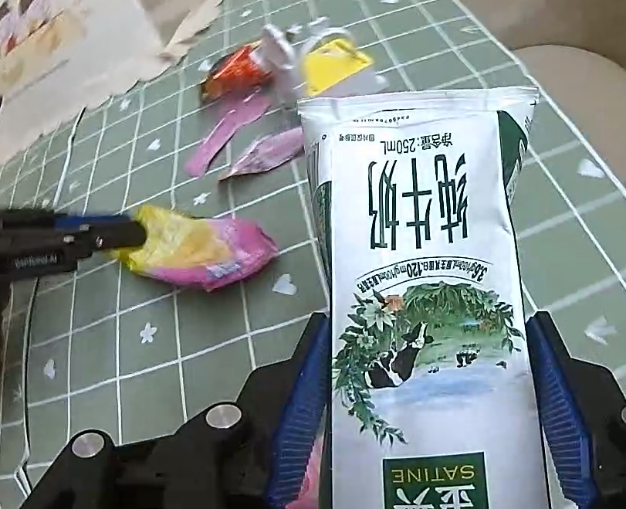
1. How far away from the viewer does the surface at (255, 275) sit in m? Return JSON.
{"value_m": 0.289}
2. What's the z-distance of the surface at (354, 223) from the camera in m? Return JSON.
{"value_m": 0.126}
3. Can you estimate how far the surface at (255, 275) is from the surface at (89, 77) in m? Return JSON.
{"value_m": 0.385}
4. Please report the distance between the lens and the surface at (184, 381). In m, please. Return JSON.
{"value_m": 0.266}
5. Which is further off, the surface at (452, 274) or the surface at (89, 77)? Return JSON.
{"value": "surface at (89, 77)"}
